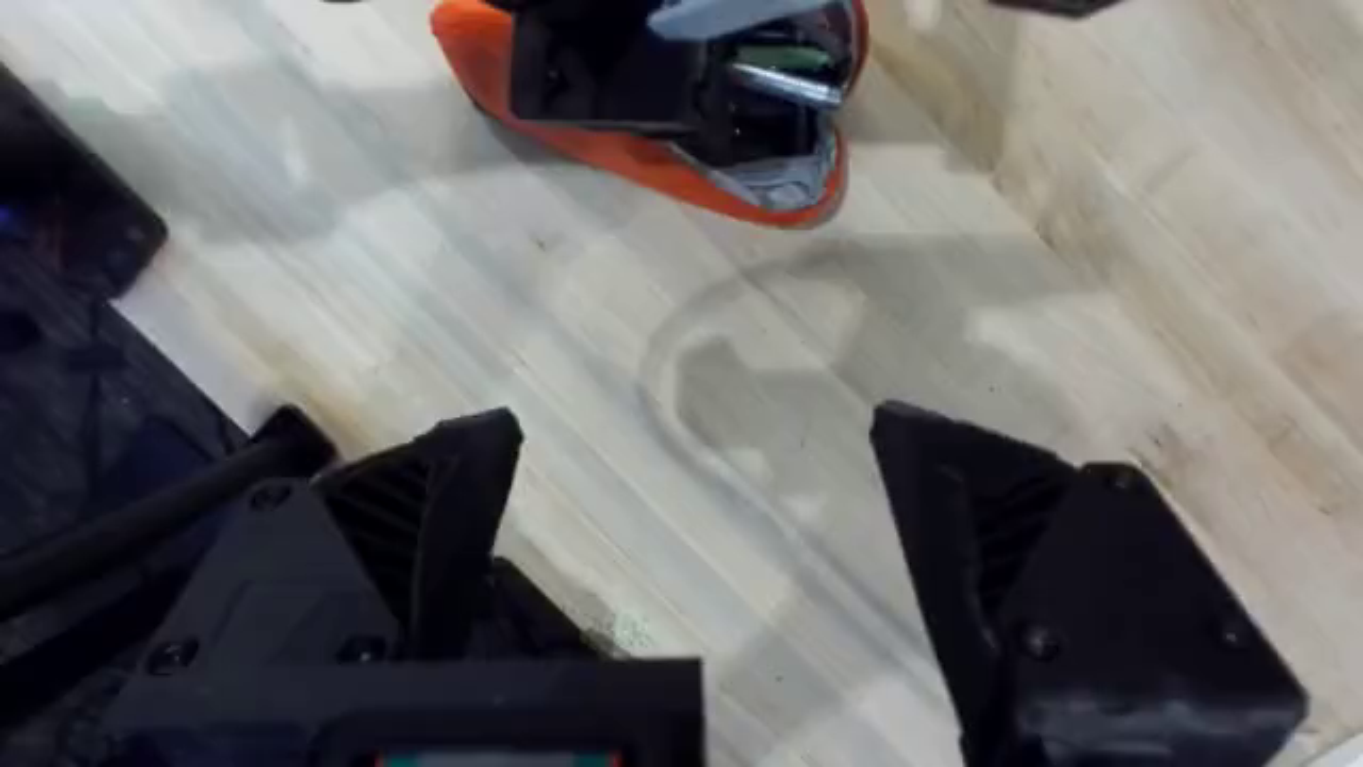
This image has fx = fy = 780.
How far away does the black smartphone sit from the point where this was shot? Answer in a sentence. The depth is 495 mm.
